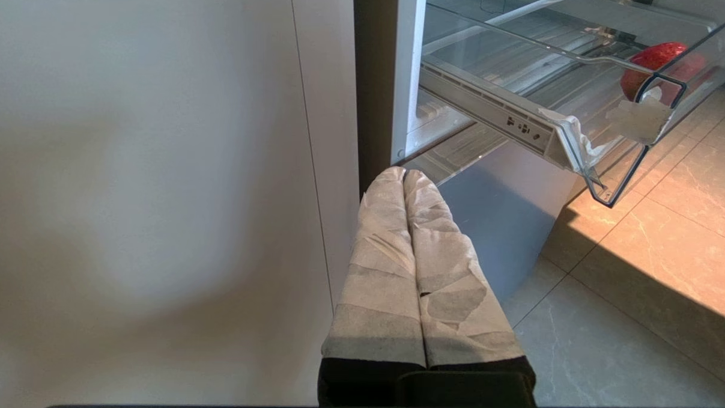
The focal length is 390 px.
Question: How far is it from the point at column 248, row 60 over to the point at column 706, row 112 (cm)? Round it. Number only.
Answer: 255

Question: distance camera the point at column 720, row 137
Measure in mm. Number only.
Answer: 1883

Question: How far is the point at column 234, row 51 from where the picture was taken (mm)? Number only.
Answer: 321

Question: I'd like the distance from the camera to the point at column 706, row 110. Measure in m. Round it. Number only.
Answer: 2.03

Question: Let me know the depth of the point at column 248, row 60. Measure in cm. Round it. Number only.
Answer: 33

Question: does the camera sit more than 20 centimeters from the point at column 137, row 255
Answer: Yes

